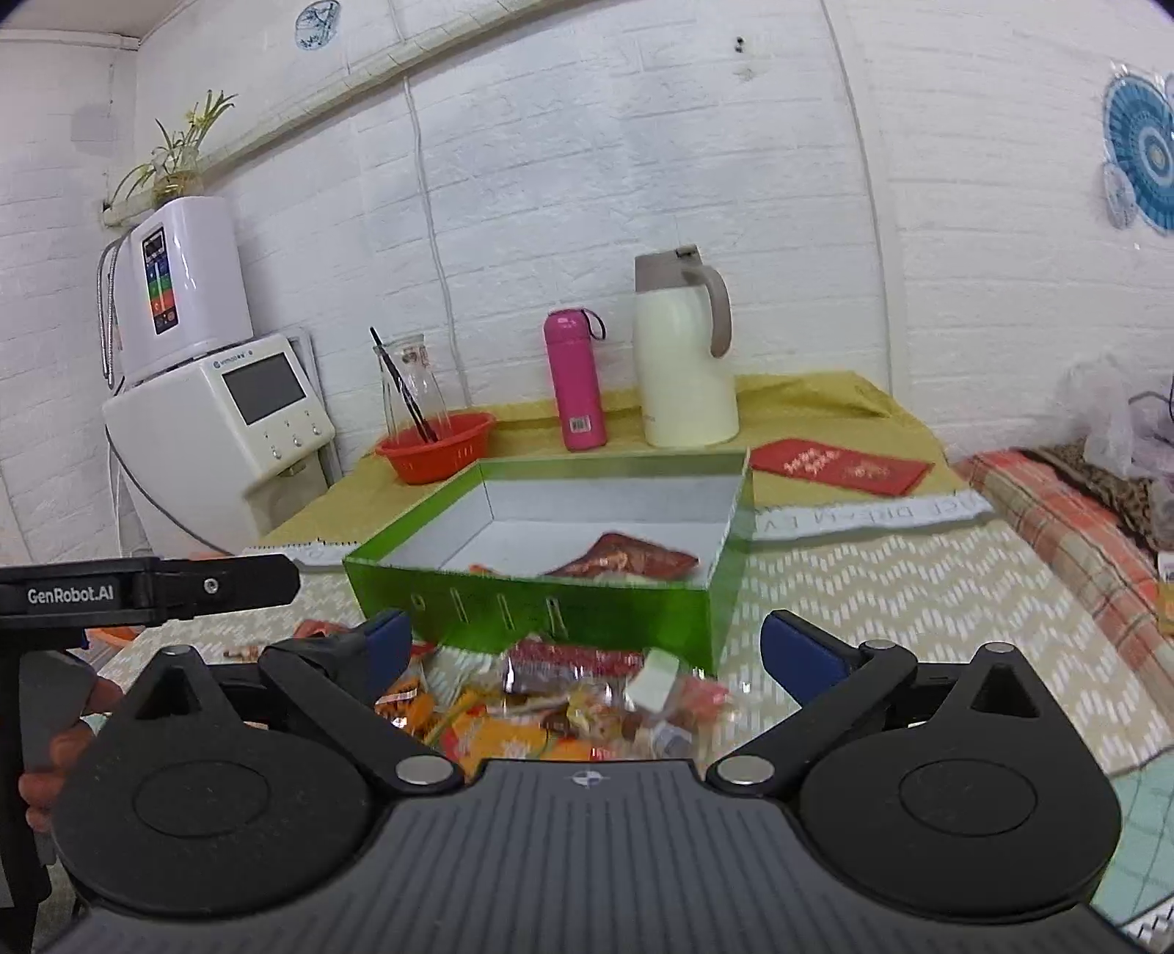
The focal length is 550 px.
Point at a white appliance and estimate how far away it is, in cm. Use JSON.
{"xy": [218, 439], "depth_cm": 72.5}
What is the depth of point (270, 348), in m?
0.834
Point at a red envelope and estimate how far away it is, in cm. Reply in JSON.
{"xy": [797, 459], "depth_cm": 59.4}
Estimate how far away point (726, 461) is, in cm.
46.5
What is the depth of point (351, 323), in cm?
87.4
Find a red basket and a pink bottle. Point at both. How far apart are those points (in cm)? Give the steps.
Red basket: at (422, 461), depth ≈ 73.4 cm
Pink bottle: at (569, 332), depth ≈ 74.1 cm
Difference in the image plane ≈ 27.0 cm
Depth difference = 74.1 - 73.4 = 0.7 cm
Total distance = √(difference in the image plane² + depth difference²) = √(27.0² + 0.7²) = 27.0 cm
